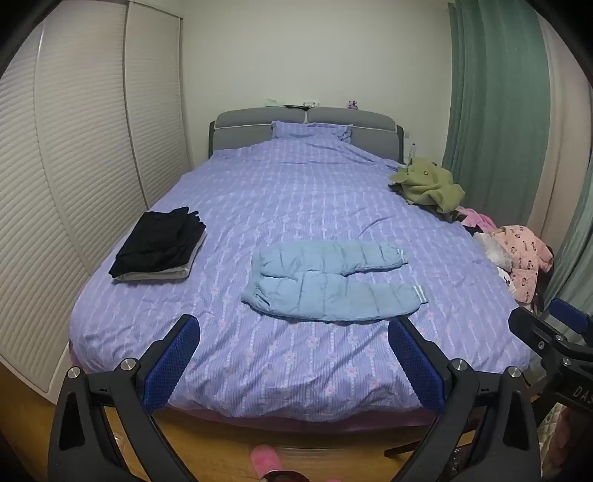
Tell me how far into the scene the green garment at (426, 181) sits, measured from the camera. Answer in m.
1.09 metres from the camera.
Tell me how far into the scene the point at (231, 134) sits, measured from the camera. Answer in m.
1.89 metres from the camera.
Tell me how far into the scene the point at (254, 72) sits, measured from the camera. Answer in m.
1.77 metres from the camera.
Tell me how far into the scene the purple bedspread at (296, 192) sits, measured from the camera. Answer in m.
1.12 metres from the camera.
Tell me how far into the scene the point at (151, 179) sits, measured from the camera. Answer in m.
1.73 metres from the camera.
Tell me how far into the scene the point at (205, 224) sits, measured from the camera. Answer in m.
0.90 metres from the camera.
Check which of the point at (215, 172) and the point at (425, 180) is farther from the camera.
Looks like the point at (215, 172).
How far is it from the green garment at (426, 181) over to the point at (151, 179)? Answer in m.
Roughly 2.18 metres in a straight line.
